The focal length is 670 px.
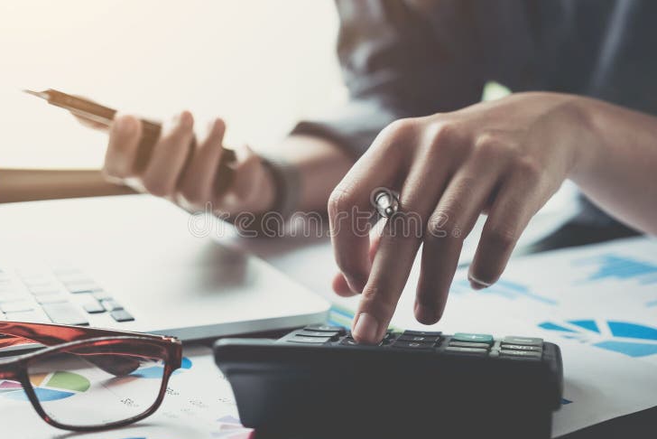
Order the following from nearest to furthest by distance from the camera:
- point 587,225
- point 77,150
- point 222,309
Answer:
point 222,309 < point 587,225 < point 77,150

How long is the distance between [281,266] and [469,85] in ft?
1.37

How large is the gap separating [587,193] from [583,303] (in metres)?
0.11

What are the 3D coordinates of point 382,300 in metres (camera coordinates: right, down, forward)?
(0.03, 0.04, 0.32)

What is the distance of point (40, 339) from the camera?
0.31 meters

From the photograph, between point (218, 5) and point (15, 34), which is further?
point (218, 5)

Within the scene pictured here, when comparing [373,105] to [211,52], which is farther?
[211,52]

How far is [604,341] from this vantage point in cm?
40

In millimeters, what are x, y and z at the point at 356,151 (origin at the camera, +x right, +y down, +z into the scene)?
(30, -75, 737)

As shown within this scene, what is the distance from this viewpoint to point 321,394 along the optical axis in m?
0.27

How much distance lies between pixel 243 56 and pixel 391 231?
795 mm

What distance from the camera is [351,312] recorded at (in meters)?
0.45

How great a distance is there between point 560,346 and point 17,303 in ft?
1.01

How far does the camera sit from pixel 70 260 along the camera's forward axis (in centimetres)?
47

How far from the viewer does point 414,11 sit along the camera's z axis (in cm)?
85

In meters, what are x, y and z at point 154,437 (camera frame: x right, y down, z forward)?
(-0.07, 0.09, 0.28)

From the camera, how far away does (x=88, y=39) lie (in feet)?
2.82

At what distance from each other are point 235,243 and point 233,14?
1.61ft

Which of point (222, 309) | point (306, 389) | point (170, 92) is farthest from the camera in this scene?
point (170, 92)

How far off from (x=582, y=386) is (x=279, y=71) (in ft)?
3.02

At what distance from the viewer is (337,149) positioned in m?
0.74

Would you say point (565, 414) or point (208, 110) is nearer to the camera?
point (565, 414)

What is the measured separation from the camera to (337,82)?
98 cm
